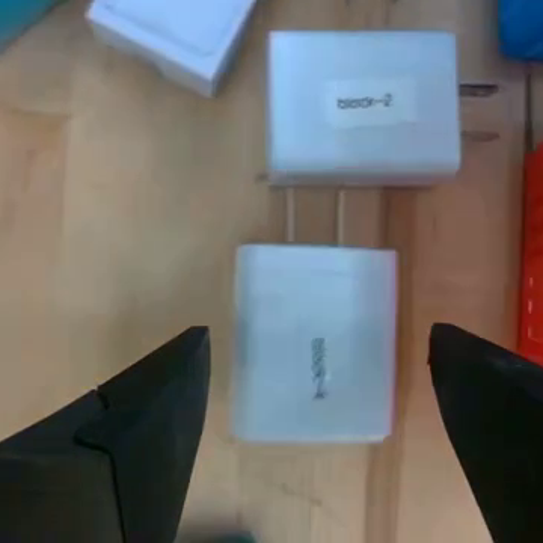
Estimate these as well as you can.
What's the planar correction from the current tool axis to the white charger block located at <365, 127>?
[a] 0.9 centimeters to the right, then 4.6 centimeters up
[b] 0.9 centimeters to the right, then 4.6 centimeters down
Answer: a
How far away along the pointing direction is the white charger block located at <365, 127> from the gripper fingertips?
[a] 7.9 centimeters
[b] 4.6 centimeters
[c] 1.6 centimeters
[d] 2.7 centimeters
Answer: d
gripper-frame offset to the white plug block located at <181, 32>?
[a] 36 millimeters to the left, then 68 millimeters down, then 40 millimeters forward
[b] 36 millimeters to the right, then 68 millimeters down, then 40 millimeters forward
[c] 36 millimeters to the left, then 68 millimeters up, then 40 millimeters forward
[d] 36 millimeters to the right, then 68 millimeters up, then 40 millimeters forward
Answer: c
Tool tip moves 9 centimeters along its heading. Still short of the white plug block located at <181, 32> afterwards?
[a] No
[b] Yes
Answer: a
